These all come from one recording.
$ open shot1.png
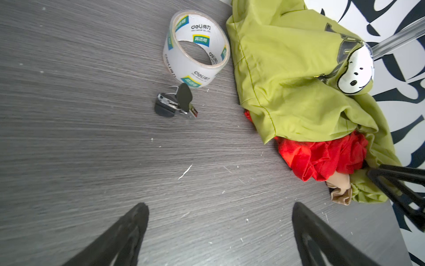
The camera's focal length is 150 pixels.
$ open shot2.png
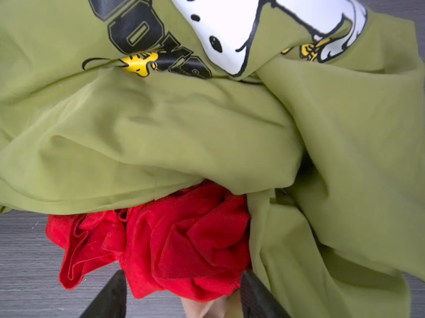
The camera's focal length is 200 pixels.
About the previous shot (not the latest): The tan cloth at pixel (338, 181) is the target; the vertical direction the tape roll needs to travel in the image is down.
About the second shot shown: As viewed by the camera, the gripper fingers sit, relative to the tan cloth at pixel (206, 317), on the left.
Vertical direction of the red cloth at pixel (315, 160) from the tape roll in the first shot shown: down
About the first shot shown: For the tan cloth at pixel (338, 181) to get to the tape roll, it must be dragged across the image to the left.
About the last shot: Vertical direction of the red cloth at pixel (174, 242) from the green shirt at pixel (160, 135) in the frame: down
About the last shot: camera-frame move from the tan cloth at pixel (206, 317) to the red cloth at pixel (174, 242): 0.022 metres left, 0.060 metres up and 0.021 metres back
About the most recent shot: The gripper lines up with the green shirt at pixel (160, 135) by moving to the left.
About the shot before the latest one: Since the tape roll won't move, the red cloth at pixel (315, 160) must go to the left in the image to meet it.
